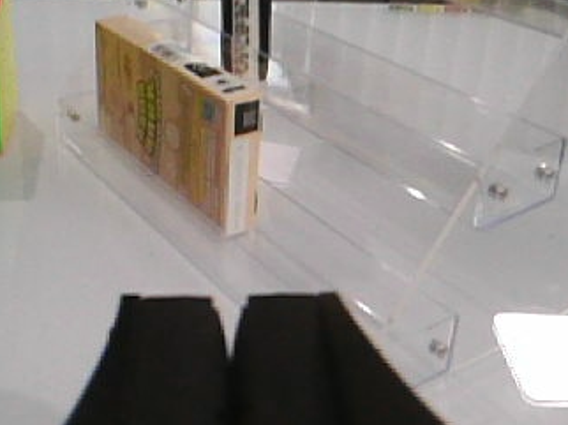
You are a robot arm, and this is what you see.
Question: depth from camera for point column 134, row 83
(a) 0.979m
(b) 0.525m
(c) 1.825m
Answer: (b)

Question: Find the depth of point column 187, row 117.
(a) 1.604m
(b) 0.881m
(c) 2.923m
(d) 0.484m
Answer: (d)

Question: How far are point column 424, row 244 and point column 134, row 83 from each other?
(a) 0.276m
(b) 0.197m
Answer: (b)

Question: I want to know how far point column 196, row 399 is from the camera.
(a) 0.019m
(b) 0.091m
(c) 0.009m
(d) 0.042m
Answer: (b)

Question: Need depth of point column 92, row 283 from the camera.
(a) 0.455m
(b) 0.222m
(c) 0.108m
Answer: (a)

